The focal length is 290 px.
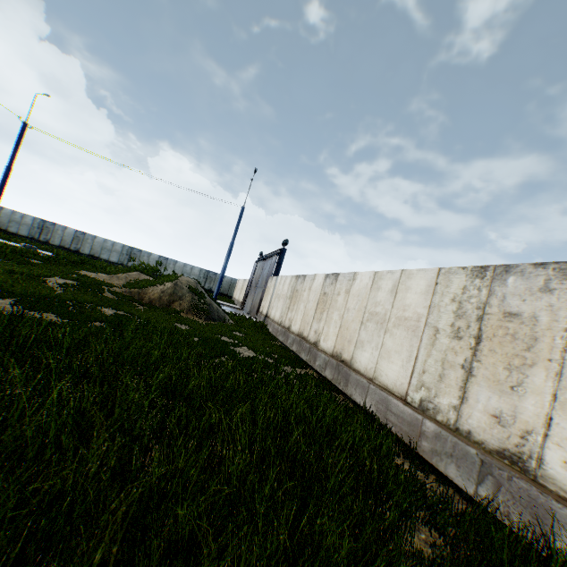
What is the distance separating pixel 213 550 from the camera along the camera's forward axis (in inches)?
77.4

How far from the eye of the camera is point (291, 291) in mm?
16059

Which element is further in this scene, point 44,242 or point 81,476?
point 44,242

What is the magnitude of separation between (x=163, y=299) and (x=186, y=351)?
8.33 meters

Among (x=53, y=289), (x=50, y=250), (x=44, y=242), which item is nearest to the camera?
(x=53, y=289)

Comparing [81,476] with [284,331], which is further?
[284,331]

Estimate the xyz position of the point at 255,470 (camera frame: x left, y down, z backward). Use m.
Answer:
(0.29, 1.94, -2.94)

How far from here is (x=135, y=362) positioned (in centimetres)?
542

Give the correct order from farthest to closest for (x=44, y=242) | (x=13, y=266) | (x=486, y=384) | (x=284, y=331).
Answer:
(x=44, y=242), (x=284, y=331), (x=13, y=266), (x=486, y=384)

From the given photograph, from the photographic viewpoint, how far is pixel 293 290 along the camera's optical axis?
51.3 ft

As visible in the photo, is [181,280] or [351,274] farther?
[181,280]

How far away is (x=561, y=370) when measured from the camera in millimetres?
3700

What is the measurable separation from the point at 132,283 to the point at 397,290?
41.5 feet

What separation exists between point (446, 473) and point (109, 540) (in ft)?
16.3

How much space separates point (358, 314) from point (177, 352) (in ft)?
17.1

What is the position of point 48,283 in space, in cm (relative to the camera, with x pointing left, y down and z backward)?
(811, 3, -992)

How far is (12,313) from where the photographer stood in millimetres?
6337

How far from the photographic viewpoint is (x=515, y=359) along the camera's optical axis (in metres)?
4.24

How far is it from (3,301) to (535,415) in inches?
437

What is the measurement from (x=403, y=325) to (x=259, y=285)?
20.6m

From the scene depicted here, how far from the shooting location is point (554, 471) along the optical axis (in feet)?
11.4

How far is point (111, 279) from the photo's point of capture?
1425 cm

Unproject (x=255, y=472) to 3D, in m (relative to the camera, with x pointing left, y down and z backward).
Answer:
(0.29, 1.95, -2.94)
